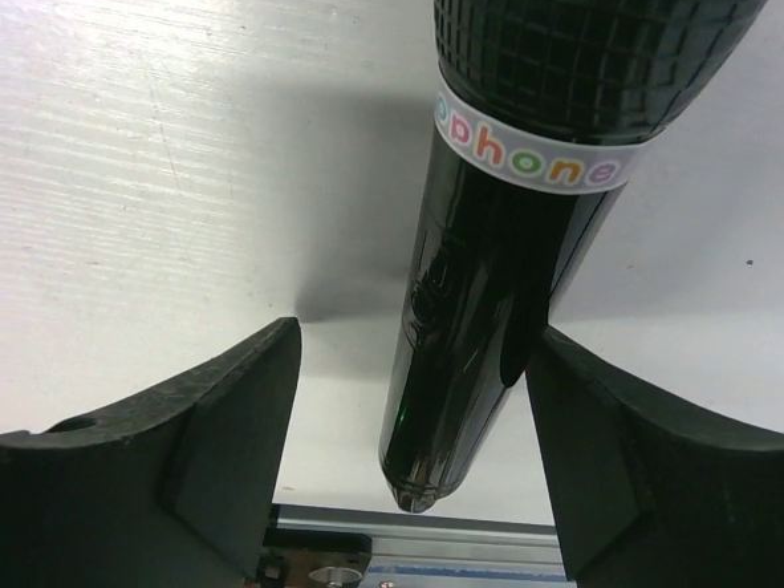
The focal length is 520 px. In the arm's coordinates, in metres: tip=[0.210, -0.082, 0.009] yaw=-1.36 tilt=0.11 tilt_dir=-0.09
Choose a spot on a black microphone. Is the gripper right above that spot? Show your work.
Black microphone: pixel (573, 51)
Spot straight below the gripper: (411, 333)
Error right in the picture ≈ 0.018 m
Error up in the picture ≈ 0.094 m
Picture right, in the arm's axes = (cos(yaw), sin(yaw)) = (cos(-1.36), sin(-1.36)) = (0.209, -0.978)
Picture up, in the arm's axes = (-sin(yaw), cos(yaw)) = (0.978, 0.209)
Move = error right × picture right + error up × picture up = 0.018 × (0.209, -0.978) + 0.094 × (0.978, 0.209) = (0.096, 0.002) m
Target = tip + move = (0.210, -0.082) + (0.096, 0.002) = (0.306, -0.080) m
Length of the move = √(0.096² + 0.002²) = 0.096 m
Lined up (within 0.02 m)? 0.096 ≥ 0.02, so no
